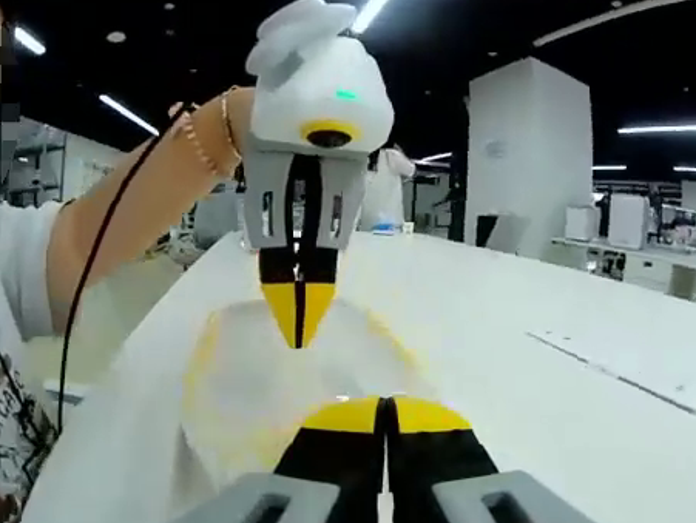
Q1. Is the spot at (x=432, y=222) nearer to the camera than the spot at (x=625, y=330), or the other way round?
A1. the spot at (x=625, y=330)

Q2. Of the spot at (x=628, y=199) and the spot at (x=218, y=156), which one is farther from the camera?
A2. the spot at (x=628, y=199)

Q3. From the camera, how far is the spot at (x=594, y=264)?
A3. about 2.25 metres

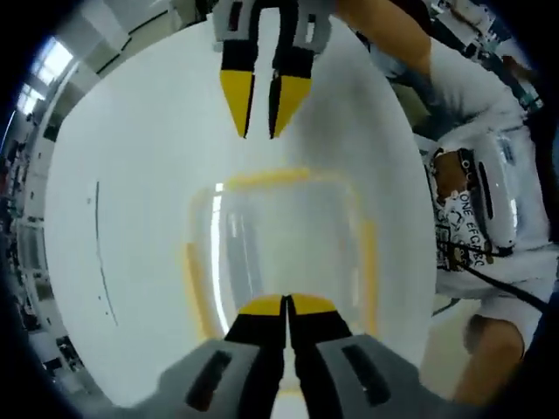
Q4. Is the spot at (x=346, y=302) nearer to the camera than the spot at (x=137, y=122), or the other way round?
A4. the spot at (x=346, y=302)

Q5. From the camera, how far is the spot at (x=404, y=330)?
A5. about 0.19 metres

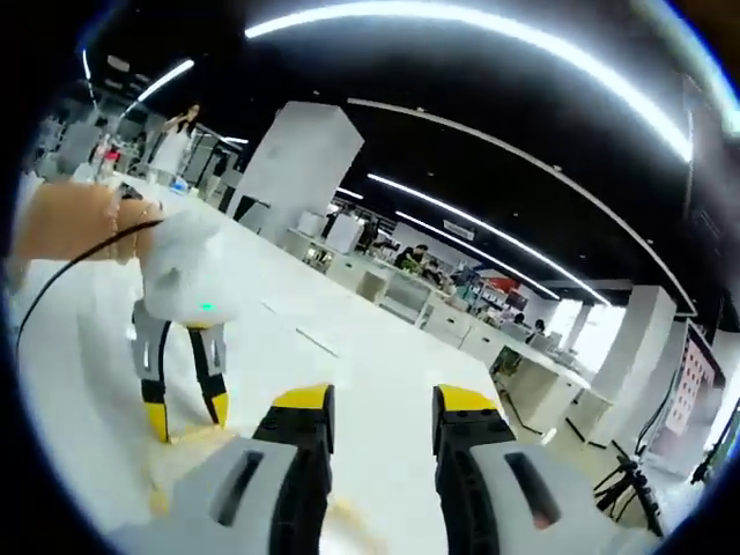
Q6. Is the spot at (x=385, y=231) nearer to the camera than the spot at (x=495, y=356), or the other way round?
A6. the spot at (x=495, y=356)

Q7. From the camera, how far is the spot at (x=495, y=290)?
A7. about 4.54 metres

